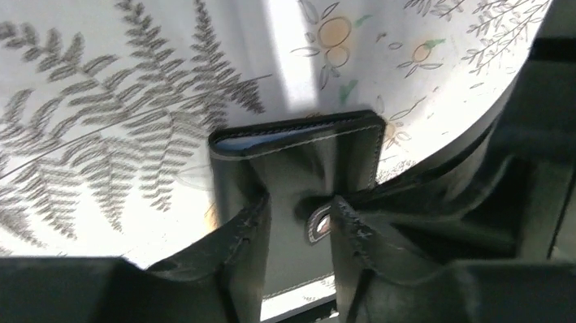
side-to-side offset of the card holder at column 307, row 157 from fingertips
0.4 cm to the right
How far must you still advance to be level with the card holder at column 307, row 157?
1.0 cm
